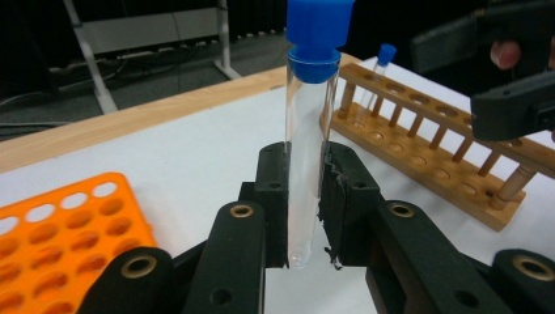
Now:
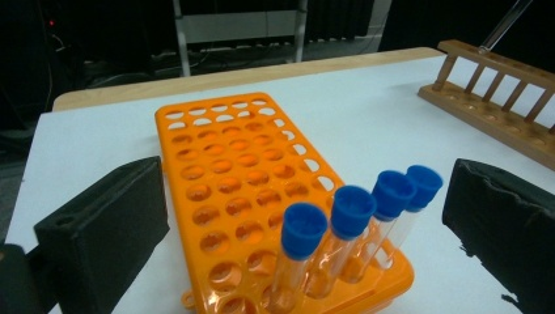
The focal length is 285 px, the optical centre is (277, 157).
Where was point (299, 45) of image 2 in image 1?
[224, 45]
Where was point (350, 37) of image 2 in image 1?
[279, 29]
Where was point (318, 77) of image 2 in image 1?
[213, 113]
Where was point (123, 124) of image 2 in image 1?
out of view
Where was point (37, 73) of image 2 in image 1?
out of view
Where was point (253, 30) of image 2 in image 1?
[171, 33]
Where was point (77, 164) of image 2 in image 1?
out of view
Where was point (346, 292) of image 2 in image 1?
out of view
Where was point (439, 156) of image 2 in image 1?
hidden
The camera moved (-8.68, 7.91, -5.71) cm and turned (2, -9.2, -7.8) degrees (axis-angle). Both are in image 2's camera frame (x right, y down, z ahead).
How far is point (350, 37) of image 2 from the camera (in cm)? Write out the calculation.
Same point in image 1: (279, 29)
Lens distortion: small
With the camera's turn undone = (279, 29) rotated by (-2, 9.2, 7.8) degrees = (342, 43)
Parallax in x = 342 - 350 = -8 px, too small to triangulate
Estimated depth: about 258.6 cm
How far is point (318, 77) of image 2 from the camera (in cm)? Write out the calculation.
Same point in image 1: (213, 113)
Lens distortion: small
With the camera's turn undone = (213, 113) rotated by (-2, 9.2, 7.8) degrees = (266, 119)
Parallax in x = 266 - 318 = -52 px
Pixels from centre = 266 - 277 = -11 px
Depth = (focal length * move right - pixels from centre * move ahead) / parallax = (285 * (-8.68) - (-11) * (-5.71)) / (-52) = (-2473.8 - 62.81) / (-52) = -2536.61 / (-52) = 48.8 cm
